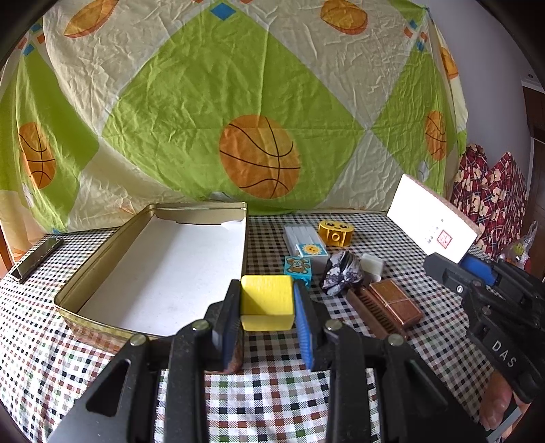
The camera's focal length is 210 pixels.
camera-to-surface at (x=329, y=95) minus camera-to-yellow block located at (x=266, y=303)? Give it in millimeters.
The additional distance from the camera to the surface at (x=329, y=95), beyond the yellow block located at (x=266, y=303), is 245 mm.

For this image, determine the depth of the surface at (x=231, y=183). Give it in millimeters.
In camera coordinates, the surface at (x=231, y=183) has a depth of 367 mm.

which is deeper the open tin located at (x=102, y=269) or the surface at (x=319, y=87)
Ranking the open tin located at (x=102, y=269) and the surface at (x=319, y=87) by depth, the farther comes out as the surface at (x=319, y=87).

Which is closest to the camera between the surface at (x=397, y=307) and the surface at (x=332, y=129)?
Weighing the surface at (x=397, y=307) against the surface at (x=332, y=129) for camera distance, the nearer is the surface at (x=397, y=307).

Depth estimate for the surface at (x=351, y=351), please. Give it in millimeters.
The z-distance from the camera to the surface at (x=351, y=351) is 59 mm.

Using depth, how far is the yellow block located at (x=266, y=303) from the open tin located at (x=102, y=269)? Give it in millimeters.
Going straight from the yellow block located at (x=266, y=303) to the open tin located at (x=102, y=269) covers 242 mm.

